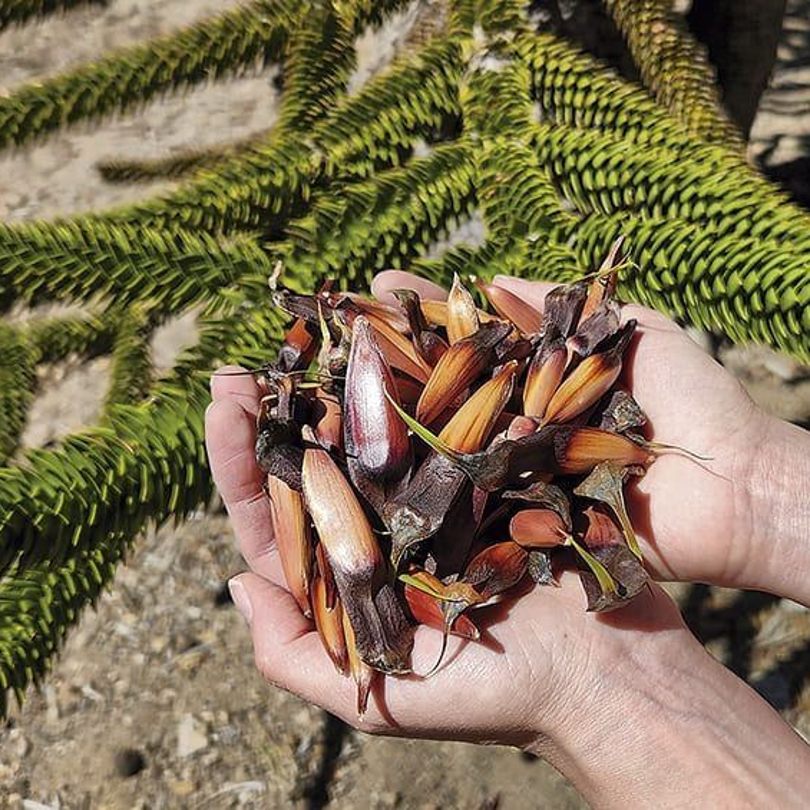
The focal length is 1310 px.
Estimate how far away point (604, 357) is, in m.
0.440
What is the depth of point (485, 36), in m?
0.513
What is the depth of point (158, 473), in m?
0.433
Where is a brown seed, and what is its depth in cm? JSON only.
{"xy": [356, 565], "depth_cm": 40.4}
